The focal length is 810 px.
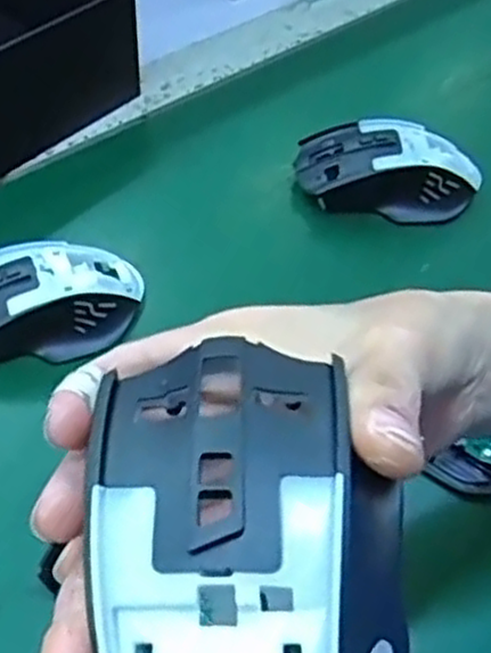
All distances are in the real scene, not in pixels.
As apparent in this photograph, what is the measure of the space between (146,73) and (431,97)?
8.53 inches

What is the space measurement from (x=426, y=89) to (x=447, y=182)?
156mm

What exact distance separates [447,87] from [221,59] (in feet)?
0.568

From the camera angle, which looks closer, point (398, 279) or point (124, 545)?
point (124, 545)

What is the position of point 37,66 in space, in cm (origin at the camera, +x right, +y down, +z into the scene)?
(-13.7, -17.1, 52.2)

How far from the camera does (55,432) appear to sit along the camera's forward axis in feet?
0.600

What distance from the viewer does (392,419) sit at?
0.176 meters

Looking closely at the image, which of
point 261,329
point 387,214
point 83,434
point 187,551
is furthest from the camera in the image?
point 387,214

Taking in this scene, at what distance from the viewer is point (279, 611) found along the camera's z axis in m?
0.158

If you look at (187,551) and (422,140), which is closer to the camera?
(187,551)

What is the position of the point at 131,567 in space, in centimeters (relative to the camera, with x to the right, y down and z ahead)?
(-2.3, 4.8, 16.1)

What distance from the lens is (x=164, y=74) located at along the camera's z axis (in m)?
0.604

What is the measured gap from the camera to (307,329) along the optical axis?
232 millimetres

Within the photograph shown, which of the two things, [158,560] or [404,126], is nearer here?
[158,560]

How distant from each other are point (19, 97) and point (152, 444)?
409 mm

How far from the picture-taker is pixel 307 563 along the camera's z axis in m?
0.159

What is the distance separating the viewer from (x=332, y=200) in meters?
0.505

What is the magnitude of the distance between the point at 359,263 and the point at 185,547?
0.385m

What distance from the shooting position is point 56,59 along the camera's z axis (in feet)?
1.738

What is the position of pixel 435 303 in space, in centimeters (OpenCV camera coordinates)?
(5.8, -0.7, 25.3)

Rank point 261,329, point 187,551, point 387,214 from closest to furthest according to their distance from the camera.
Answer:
point 187,551, point 261,329, point 387,214

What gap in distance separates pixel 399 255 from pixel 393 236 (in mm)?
14

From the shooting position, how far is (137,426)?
7.26 inches
